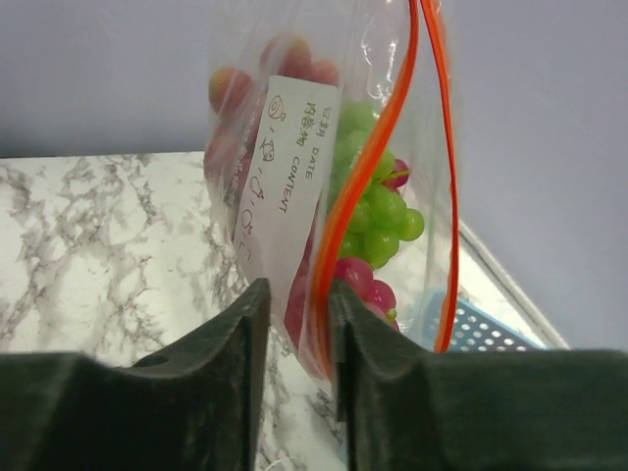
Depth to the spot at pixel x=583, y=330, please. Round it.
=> 20 in
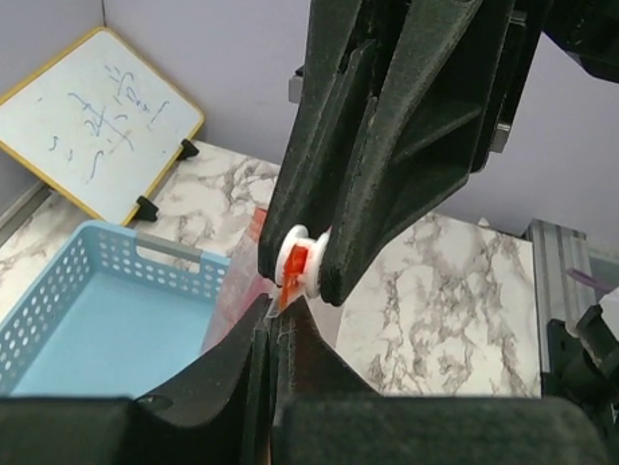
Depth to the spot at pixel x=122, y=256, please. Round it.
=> 25 in
